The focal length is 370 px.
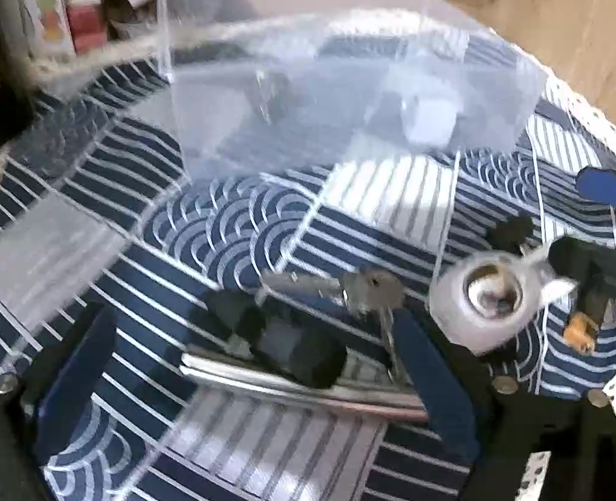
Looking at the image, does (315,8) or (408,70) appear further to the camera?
(315,8)

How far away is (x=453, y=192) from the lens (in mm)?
224

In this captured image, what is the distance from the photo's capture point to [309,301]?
0.167m

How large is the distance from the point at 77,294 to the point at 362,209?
153 mm

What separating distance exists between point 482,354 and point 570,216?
0.154 m

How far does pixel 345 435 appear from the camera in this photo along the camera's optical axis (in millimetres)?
132

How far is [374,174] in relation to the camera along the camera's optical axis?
0.221 meters

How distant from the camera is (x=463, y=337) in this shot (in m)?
0.137

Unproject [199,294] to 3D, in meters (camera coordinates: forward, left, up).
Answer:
(0.160, 0.048, -0.020)

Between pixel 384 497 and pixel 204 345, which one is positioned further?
pixel 204 345

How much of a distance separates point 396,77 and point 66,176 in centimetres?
20.0

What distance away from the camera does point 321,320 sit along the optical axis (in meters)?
0.162

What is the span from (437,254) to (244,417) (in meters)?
0.127

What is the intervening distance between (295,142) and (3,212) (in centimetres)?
17.9

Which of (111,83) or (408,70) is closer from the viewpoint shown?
(408,70)

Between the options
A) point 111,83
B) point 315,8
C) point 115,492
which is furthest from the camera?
point 315,8

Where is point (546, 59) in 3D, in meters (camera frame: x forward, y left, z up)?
(0.369, -0.329, 0.232)

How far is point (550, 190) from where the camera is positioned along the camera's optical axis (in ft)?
0.797

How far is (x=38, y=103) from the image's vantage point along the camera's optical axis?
0.740ft

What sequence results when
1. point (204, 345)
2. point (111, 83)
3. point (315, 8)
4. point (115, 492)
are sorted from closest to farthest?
1. point (115, 492)
2. point (204, 345)
3. point (111, 83)
4. point (315, 8)

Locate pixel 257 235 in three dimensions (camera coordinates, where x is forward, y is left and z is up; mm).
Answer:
(184, 25, 8)

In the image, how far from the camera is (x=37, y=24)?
7.53 inches

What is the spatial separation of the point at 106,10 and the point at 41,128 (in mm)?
121
